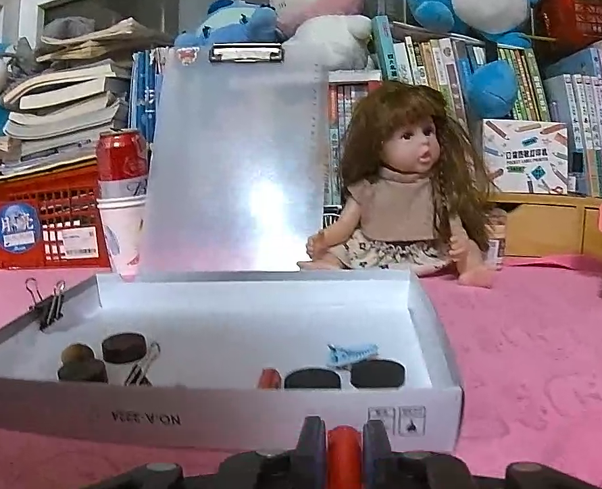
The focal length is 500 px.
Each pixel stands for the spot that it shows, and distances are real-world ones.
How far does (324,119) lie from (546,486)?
59.3 cm

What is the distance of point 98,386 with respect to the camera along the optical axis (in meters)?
0.226

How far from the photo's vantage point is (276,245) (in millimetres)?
585

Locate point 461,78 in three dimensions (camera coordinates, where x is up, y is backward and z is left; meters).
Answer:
(0.237, -0.655, -0.219)

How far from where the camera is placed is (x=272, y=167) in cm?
61.9

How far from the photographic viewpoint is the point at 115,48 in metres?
0.641

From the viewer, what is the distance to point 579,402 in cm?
25.3

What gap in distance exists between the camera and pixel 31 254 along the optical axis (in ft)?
2.284

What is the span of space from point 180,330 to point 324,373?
5.84 inches

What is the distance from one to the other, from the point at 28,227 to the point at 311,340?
0.549 meters

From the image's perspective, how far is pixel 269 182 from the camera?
61.4 cm

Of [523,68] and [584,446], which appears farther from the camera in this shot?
[523,68]

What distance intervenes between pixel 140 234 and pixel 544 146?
529 mm

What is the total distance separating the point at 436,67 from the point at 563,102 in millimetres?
183

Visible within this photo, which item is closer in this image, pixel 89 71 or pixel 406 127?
pixel 406 127

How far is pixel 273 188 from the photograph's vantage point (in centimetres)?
61.1

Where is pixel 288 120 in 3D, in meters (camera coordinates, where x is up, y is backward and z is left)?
(0.158, -0.631, 0.017)

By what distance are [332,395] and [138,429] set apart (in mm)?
99

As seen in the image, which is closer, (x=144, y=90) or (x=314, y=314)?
(x=314, y=314)

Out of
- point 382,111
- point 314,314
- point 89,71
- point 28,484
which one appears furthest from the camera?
point 89,71

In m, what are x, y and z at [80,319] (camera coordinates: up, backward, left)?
(-0.062, -0.415, 0.197)

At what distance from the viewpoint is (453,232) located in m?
0.521

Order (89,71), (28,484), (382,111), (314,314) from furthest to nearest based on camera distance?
(89,71) > (382,111) > (314,314) > (28,484)
